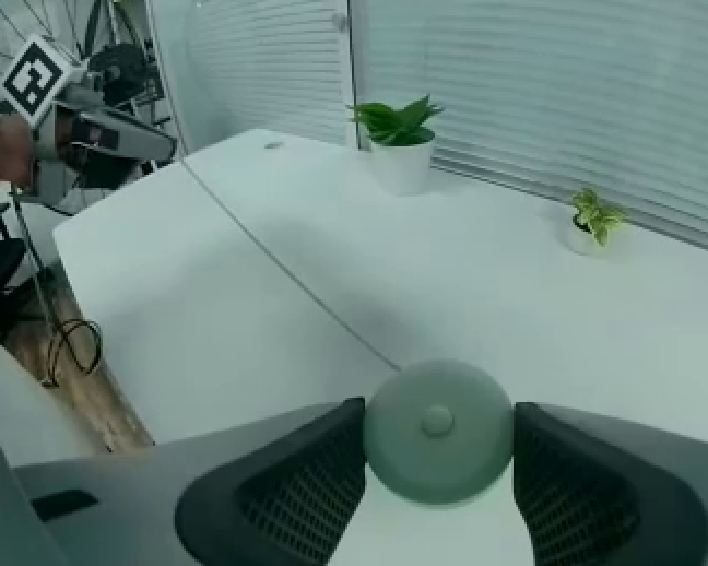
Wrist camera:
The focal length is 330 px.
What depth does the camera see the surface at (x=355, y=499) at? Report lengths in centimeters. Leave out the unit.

9.9

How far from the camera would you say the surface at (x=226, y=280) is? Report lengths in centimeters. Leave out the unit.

45.1

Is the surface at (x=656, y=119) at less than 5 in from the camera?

no

